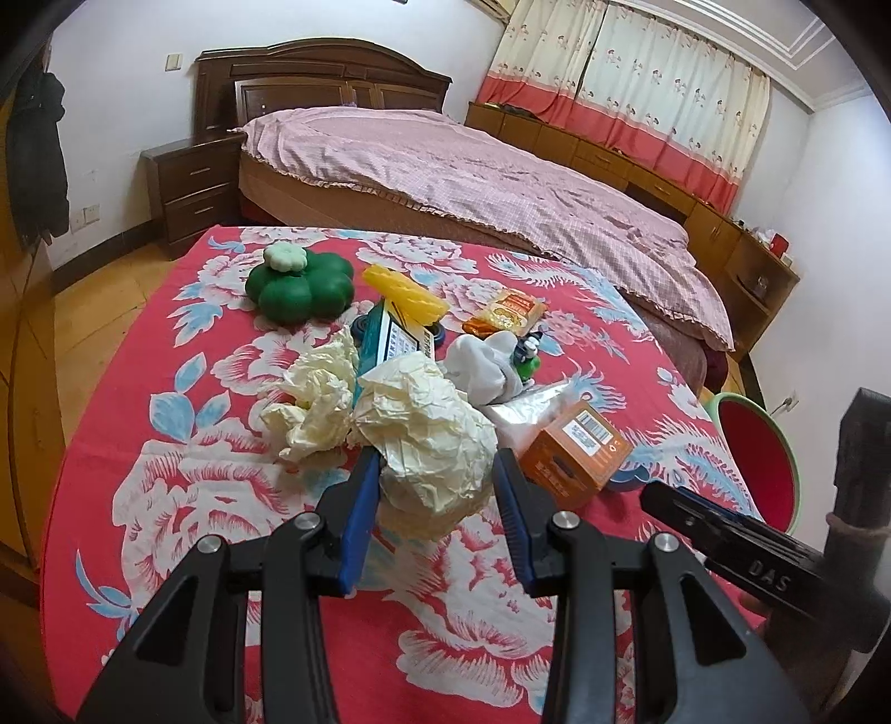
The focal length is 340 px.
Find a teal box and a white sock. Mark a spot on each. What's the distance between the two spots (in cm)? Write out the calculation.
Teal box: at (389, 346), depth ≈ 19.6 cm
White sock: at (481, 370), depth ≈ 18.5 cm
Difference across the image ≈ 5.3 cm
Depth difference = 19.6 − 18.5 = 1.1 cm
Straight-line distance = √(difference across the image² + depth difference²) = √(5.3² + 1.1²) = 5.4 cm
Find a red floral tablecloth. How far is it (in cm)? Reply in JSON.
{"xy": [222, 501], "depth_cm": 14.4}
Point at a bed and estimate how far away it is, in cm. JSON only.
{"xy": [474, 184], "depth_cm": 85.6}
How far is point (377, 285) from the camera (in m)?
0.211
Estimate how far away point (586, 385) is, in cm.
27.4
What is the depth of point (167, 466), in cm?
14.4
